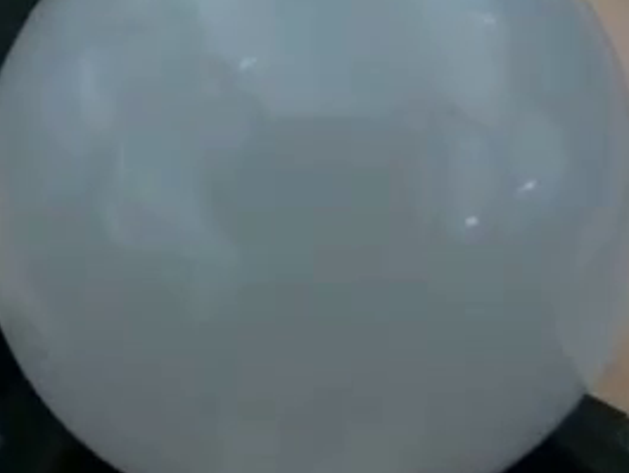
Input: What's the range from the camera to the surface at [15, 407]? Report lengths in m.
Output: The camera is 0.073 m from the surface at [15, 407].
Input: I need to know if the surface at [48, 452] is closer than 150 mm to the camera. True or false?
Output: True.
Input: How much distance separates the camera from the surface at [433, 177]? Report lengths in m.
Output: I'd say 0.058 m.
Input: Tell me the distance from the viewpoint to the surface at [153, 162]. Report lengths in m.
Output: It's roughly 0.057 m from the lens.
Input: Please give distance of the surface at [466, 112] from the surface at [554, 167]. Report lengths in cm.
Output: Looks like 0.8 cm.
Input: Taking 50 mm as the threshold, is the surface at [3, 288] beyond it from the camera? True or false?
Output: True.
